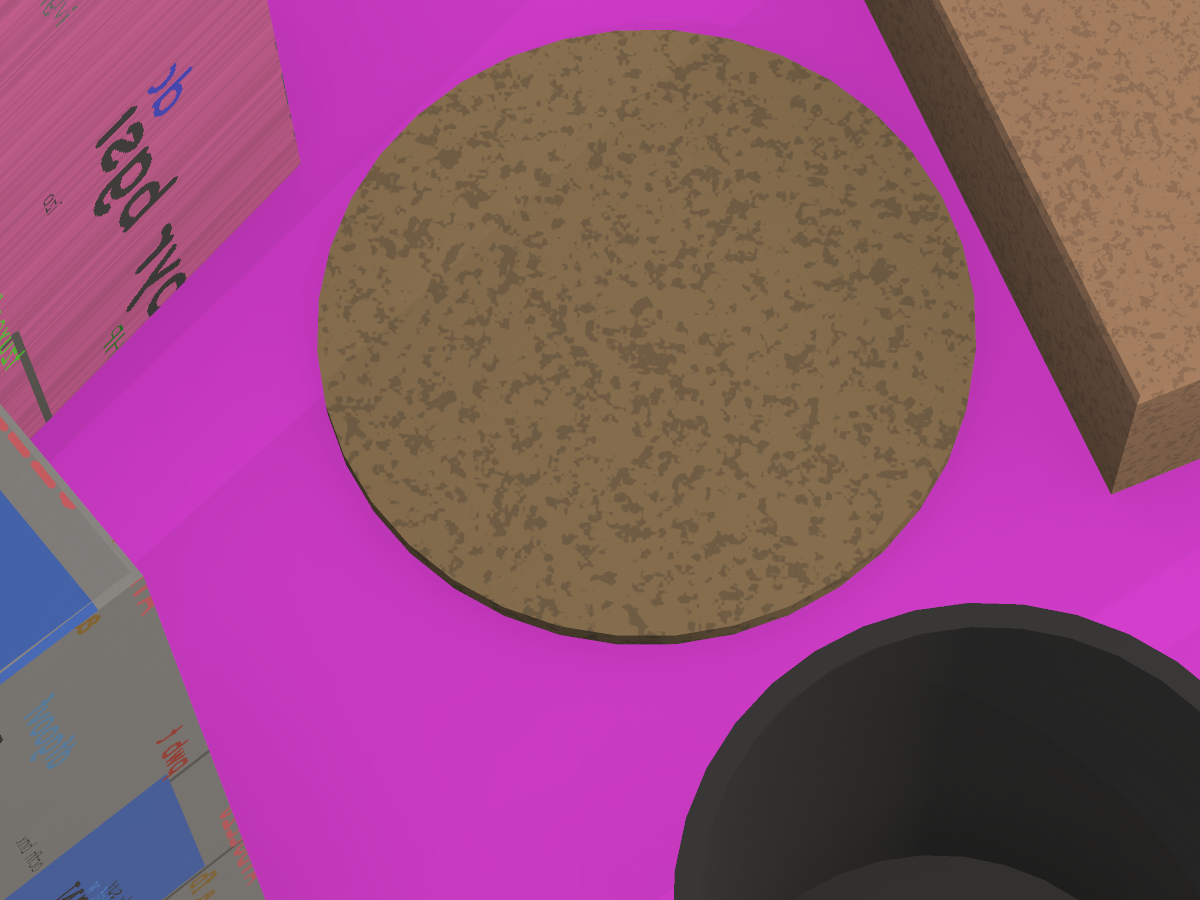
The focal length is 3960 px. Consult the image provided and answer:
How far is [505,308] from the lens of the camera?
58.8 centimetres

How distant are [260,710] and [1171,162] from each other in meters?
0.15

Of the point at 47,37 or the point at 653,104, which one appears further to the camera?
the point at 653,104

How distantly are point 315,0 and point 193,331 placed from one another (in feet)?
0.19

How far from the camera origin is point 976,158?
57.9cm

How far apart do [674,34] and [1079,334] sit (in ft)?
0.28

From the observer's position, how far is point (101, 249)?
0.56 m

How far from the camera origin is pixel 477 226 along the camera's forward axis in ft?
1.94

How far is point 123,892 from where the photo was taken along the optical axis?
435 millimetres

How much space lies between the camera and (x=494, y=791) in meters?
0.56

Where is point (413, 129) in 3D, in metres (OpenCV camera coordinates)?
(-0.028, -0.048, 0.599)

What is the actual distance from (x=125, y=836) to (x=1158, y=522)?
0.21m

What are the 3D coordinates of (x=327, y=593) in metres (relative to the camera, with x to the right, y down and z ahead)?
(-0.040, 0.021, 0.576)

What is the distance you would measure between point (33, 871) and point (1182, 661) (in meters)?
0.21

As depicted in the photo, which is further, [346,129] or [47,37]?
[346,129]

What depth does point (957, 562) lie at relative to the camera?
0.58 meters

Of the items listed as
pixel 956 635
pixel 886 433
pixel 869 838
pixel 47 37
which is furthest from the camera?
pixel 886 433

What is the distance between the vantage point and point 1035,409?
1.918 ft

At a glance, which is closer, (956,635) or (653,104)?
(956,635)

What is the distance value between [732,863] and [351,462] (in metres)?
0.11

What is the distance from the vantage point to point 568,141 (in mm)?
597

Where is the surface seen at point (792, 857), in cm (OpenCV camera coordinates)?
(2.6, 5.5, 53.0)

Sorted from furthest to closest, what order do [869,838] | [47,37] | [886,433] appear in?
[886,433] > [869,838] > [47,37]
